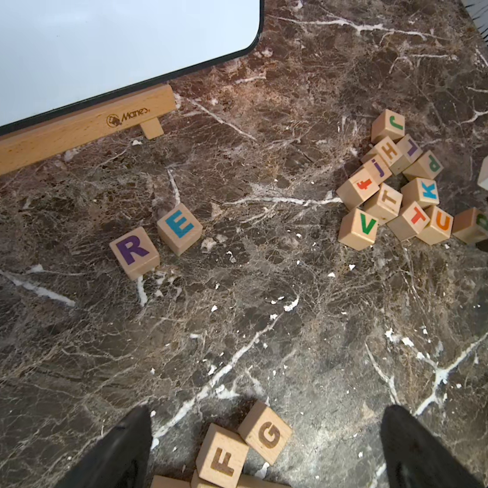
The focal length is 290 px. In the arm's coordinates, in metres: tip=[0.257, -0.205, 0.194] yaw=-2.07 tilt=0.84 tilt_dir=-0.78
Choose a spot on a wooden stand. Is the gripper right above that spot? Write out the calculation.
Wooden stand: pixel (33, 140)
Where the gripper would land: (202, 381)
Offset right in the picture: about -0.138 m
Offset up in the picture: about 0.161 m
Picture right, in the arm's axes = (cos(yaw), sin(yaw)) = (cos(-2.07), sin(-2.07)) = (-0.479, -0.878)
Picture up, in the arm's axes = (-sin(yaw), cos(yaw)) = (0.878, -0.479)
Move = offset right * picture right + offset up * picture up = -0.138 * (-0.479, -0.878) + 0.161 * (0.878, -0.479) = (0.207, 0.044) m
Target = tip + move = (0.257, -0.205) + (0.207, 0.044) = (0.464, -0.161) m
Distance to move = sqrt(0.207^2 + 0.044^2) = 0.212 m
Lined up (within 0.02 m)? 0.212 >= 0.02, so no
